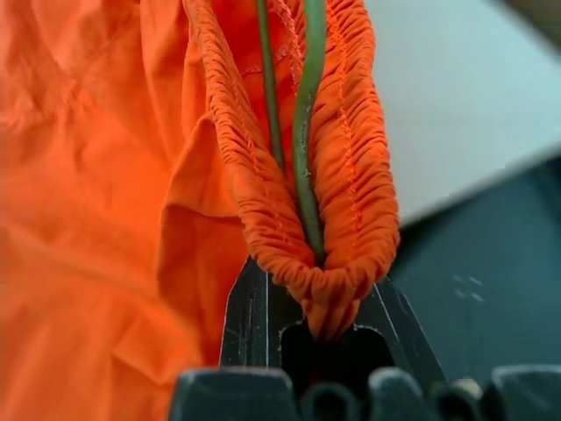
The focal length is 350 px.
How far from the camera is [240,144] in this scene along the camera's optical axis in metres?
0.071

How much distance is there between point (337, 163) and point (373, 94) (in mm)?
17

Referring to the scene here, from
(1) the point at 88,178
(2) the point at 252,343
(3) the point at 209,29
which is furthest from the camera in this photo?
(1) the point at 88,178

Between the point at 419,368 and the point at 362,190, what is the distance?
31mm

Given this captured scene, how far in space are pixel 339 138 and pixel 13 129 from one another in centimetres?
19.9

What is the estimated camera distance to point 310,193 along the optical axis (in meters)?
0.072

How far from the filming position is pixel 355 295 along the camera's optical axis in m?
0.061

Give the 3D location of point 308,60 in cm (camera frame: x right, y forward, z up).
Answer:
(0.6, 7.0, 3.1)

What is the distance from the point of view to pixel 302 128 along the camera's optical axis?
0.075m

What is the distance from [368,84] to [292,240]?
37 millimetres

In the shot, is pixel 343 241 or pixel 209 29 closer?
pixel 343 241

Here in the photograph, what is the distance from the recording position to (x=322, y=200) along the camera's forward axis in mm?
69

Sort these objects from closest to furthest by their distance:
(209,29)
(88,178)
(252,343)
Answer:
(252,343) < (209,29) < (88,178)

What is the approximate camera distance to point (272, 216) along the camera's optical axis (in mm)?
66

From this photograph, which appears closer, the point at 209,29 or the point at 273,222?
the point at 273,222

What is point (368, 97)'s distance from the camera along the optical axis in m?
0.071

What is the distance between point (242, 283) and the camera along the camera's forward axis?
6.6cm

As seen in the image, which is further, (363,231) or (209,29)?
(209,29)

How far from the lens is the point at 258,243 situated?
6.3 centimetres

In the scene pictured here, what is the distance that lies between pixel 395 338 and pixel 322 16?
2.47 inches

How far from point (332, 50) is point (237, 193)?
0.042 meters

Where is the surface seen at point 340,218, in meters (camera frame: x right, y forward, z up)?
(0.012, 0.065, -0.002)

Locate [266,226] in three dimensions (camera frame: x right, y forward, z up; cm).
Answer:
(-0.2, 6.4, -0.3)
